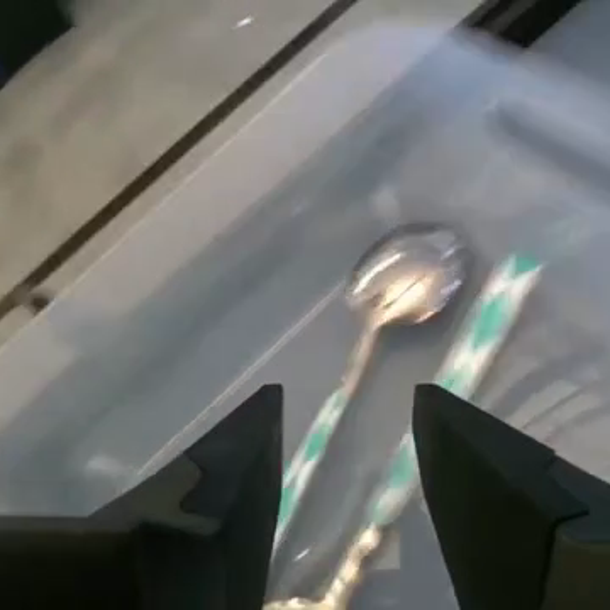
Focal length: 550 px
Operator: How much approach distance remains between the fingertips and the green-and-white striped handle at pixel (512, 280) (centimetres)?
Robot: About 8.1 centimetres.
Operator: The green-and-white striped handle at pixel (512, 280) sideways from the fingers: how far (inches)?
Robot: Best guess: 2.5 inches to the right.
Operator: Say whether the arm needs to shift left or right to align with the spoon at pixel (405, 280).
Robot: Right, as far as I can tell.
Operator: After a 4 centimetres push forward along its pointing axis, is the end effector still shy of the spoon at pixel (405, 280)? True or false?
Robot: true
